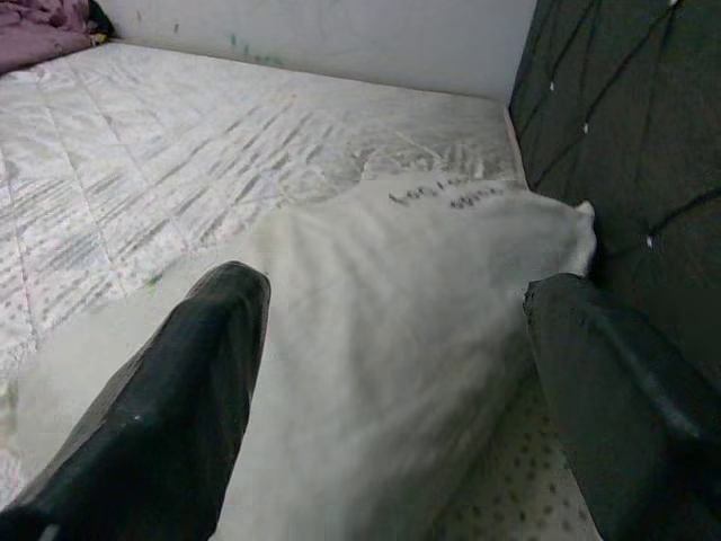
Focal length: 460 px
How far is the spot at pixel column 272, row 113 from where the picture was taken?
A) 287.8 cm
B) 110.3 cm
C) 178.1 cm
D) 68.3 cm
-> B
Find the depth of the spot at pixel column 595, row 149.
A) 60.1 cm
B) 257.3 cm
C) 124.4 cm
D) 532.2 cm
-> A
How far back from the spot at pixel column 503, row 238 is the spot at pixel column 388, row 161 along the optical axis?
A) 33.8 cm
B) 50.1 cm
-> B
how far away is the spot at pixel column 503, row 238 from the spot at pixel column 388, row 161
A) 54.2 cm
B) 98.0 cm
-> A
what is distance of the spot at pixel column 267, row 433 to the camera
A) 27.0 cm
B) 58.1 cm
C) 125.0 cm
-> A
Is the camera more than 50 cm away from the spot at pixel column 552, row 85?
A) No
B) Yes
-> B
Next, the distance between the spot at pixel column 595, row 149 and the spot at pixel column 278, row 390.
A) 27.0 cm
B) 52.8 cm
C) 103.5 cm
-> B
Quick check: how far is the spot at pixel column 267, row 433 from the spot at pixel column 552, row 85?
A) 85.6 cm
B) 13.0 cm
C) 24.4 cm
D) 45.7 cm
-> A
